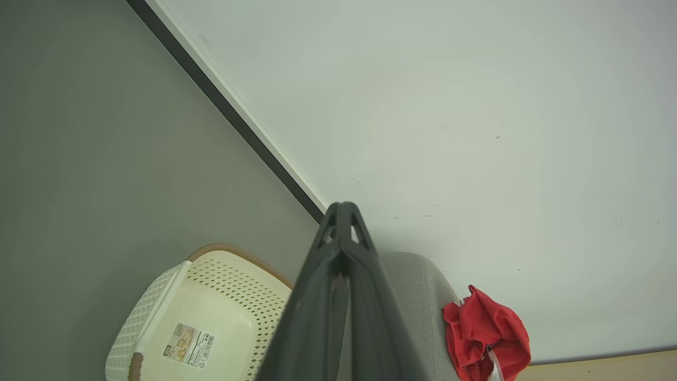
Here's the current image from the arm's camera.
(1) Hooking the tan strip and towing it rightward across the picture would take it which way, away from the centre or toward the centre?
Solution: toward the centre
(2) Which side edge, left or right, could the tan strip reach only after the longer sideways trip?
Solution: right
